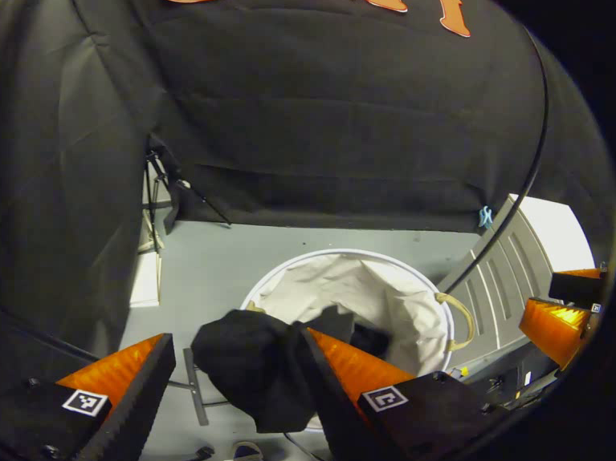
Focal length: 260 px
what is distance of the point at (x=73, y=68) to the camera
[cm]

The depth is 33.4 cm.

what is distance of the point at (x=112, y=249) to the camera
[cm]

The depth is 65.9 cm.

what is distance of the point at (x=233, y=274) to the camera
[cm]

The depth is 87.5 cm.

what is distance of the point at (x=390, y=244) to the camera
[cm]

The depth is 101.6 cm.

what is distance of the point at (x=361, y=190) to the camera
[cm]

The depth is 96.2 cm.

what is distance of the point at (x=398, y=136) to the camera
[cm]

The depth is 80.0 cm.

